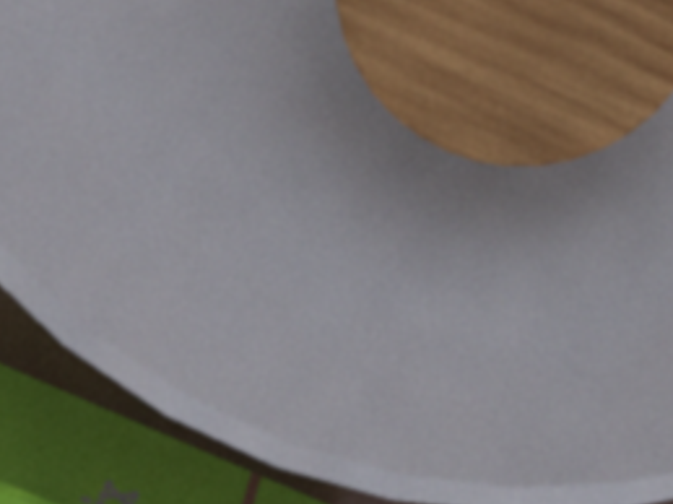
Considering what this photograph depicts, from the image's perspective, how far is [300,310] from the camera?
159 mm

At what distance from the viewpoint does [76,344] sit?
0.467 feet

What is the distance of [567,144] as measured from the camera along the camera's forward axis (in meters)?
0.155

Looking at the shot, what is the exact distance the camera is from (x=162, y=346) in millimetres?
146
